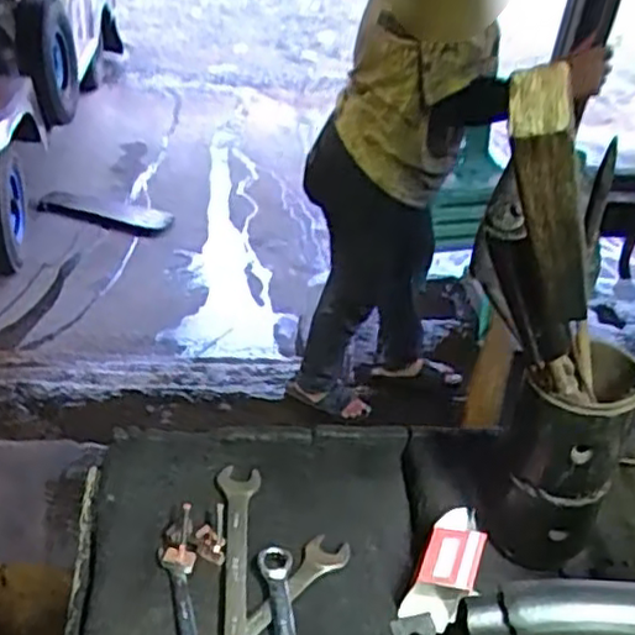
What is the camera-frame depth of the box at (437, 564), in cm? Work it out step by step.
Edges: (474, 512), (430, 617)
Actual size across the line of sight ≈ 8.8 cm
Apparent size = √((474 − 430)² + (617 − 512)²) = 114 px
Focal length ≈ 790 px
Distance = focal length × actual size ÷ apparent size = 790 × 8.8 ÷ 114 = 61.0 cm
